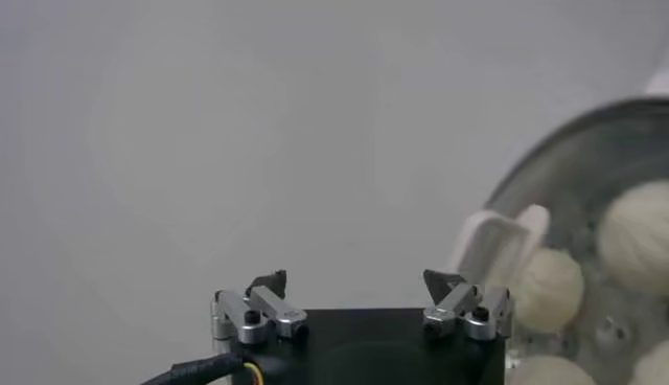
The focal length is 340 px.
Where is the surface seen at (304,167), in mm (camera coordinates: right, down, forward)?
(-52, -44, 542)

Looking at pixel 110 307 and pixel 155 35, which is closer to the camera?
pixel 155 35

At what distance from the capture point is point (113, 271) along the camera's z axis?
0.568 metres

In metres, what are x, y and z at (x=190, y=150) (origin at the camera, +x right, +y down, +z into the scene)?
(-0.234, -0.073, 0.545)

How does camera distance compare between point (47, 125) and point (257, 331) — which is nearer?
point (257, 331)

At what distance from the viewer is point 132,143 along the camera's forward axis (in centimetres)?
54.5

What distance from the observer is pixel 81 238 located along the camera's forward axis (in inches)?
22.08

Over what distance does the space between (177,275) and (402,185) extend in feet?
1.317

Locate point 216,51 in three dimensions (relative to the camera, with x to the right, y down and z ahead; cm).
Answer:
(-18.7, -22.2, 52.7)

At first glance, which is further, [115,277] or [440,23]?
[115,277]

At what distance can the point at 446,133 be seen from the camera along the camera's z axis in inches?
20.87

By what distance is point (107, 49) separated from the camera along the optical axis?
531 millimetres

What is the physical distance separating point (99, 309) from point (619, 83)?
0.911m

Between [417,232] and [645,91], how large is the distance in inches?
15.42

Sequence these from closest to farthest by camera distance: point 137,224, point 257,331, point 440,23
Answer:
point 257,331 → point 440,23 → point 137,224

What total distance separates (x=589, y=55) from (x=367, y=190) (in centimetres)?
39.2

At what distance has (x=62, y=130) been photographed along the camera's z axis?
543 mm

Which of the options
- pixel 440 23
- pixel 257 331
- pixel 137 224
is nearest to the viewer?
pixel 257 331

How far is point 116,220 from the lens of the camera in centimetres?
55.8

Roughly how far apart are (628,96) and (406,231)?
39.6 cm

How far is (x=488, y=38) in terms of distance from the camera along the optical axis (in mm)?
512

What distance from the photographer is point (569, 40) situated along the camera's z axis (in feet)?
1.680

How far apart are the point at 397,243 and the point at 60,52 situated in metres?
0.612
